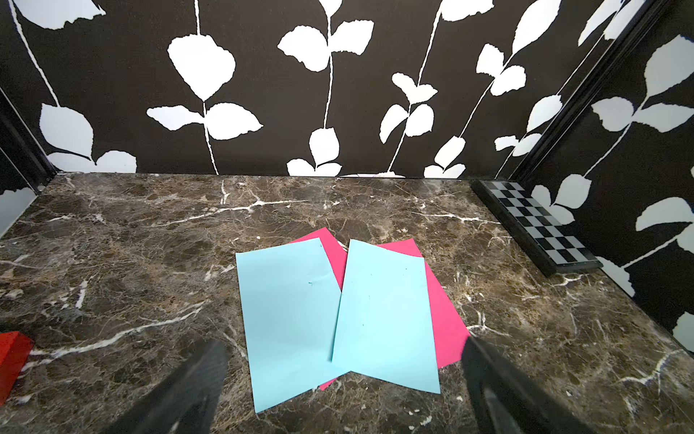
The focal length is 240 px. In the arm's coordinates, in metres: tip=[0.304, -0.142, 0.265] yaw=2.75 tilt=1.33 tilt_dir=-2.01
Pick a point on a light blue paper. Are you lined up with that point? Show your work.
Light blue paper: at (287, 284)
Spot straight below the gripper: below the image
Gap right in the image ≈ -0.037 m
Gap up in the image ≈ 0.183 m
Image right, in the arm's axes = (cos(yaw), sin(yaw)) = (cos(2.75), sin(2.75)) = (-0.924, 0.382)
Image up, in the arm's axes = (-sin(yaw), cos(yaw)) = (-0.382, -0.924)
Move = gap right * image right + gap up * image up = -0.037 * (-0.924, 0.382) + 0.183 * (-0.382, -0.924) = (-0.036, -0.183) m
New position = tip + move = (0.304, -0.142) + (-0.036, -0.183) = (0.268, -0.325) m
Length of the move = sqrt((-0.036)^2 + (-0.183)^2) = 0.187 m
Lined up (within 0.02 m)? 0.187 >= 0.02, so no
